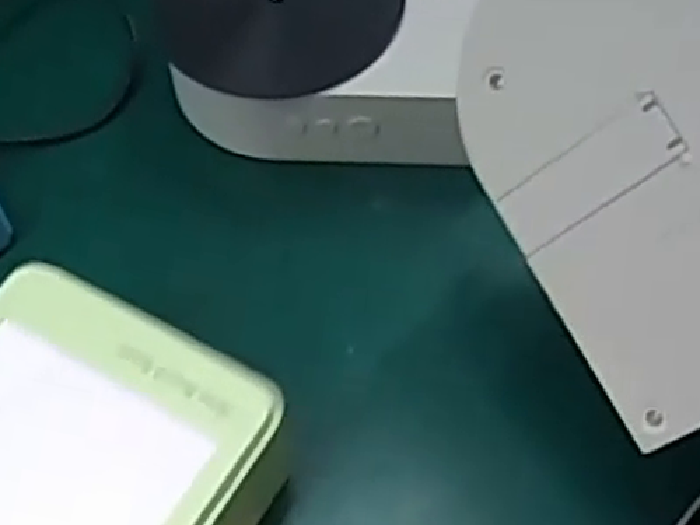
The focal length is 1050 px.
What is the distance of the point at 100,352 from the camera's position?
0.32 metres

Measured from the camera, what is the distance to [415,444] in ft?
1.19

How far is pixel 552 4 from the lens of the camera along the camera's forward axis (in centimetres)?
29.6

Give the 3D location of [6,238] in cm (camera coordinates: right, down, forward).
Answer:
(-13.3, -0.9, 40.4)

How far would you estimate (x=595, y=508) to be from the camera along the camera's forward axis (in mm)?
346

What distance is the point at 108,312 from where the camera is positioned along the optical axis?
331mm

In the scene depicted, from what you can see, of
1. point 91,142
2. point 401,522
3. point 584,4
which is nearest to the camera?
point 584,4

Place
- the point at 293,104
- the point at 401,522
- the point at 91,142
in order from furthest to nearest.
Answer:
the point at 91,142 > the point at 293,104 > the point at 401,522

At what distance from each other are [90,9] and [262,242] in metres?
0.14

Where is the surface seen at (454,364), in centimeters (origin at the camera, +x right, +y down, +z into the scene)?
(3.8, 3.7, 38.1)

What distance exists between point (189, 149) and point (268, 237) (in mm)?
56

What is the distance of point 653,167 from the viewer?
11.16 inches

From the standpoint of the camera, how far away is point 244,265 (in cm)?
40.5

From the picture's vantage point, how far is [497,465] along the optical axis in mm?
357

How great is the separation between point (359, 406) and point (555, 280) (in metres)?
0.10

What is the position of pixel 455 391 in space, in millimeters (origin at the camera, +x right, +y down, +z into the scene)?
(38, 46, 375)

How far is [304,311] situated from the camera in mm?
393

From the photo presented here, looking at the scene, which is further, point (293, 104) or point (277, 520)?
point (293, 104)

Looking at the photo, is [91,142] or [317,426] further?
[91,142]

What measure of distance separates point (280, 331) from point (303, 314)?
11 mm

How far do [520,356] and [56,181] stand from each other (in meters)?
0.20

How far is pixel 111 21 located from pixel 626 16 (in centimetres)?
25.8
